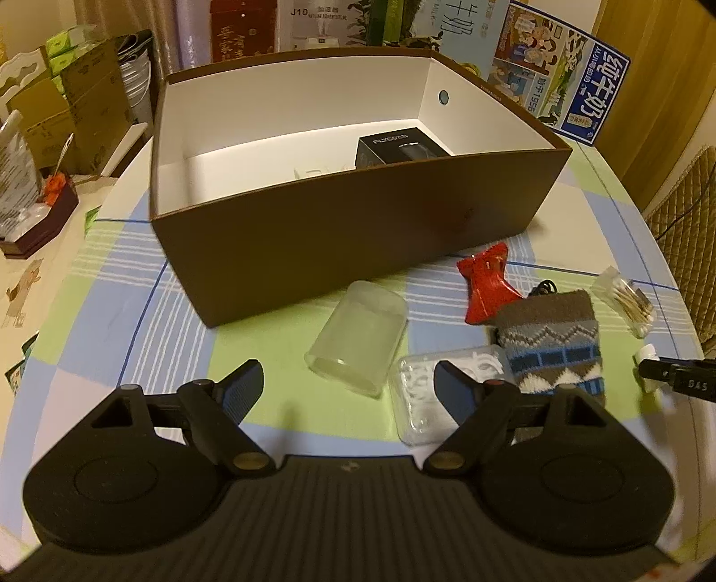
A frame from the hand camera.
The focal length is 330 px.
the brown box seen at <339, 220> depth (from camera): 201 millimeters
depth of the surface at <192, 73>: 273 millimeters
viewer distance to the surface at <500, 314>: 230 millimeters
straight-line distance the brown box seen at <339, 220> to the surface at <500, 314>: 137 millimeters
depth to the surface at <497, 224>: 293 millimeters
